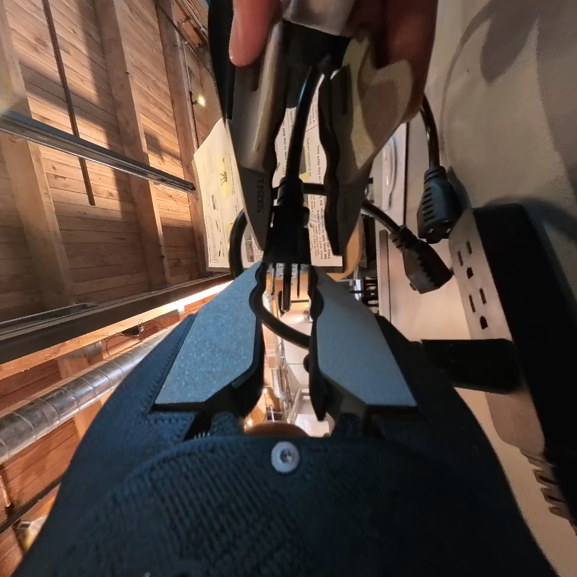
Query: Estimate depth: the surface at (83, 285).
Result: 250.8 centimeters
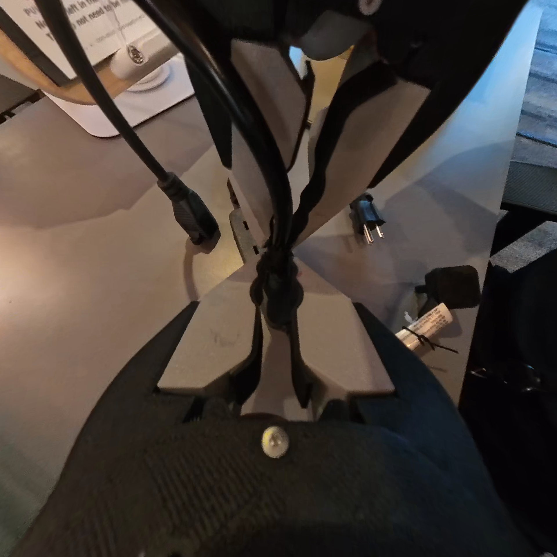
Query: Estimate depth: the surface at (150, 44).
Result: 20.4 centimeters
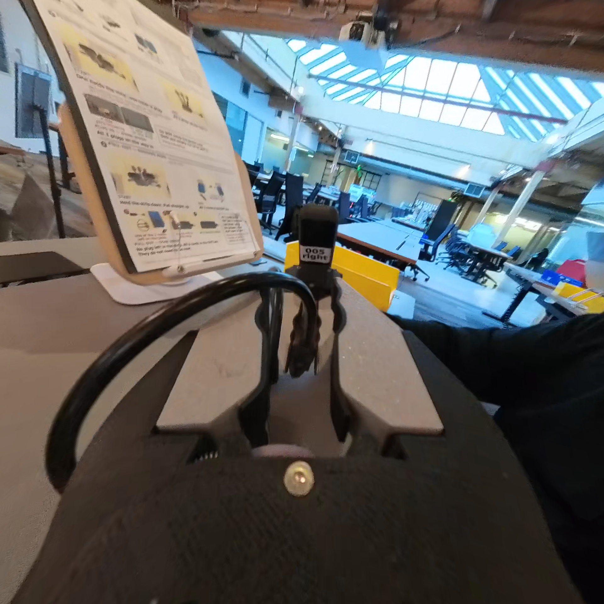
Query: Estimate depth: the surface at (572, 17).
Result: 264.6 centimeters
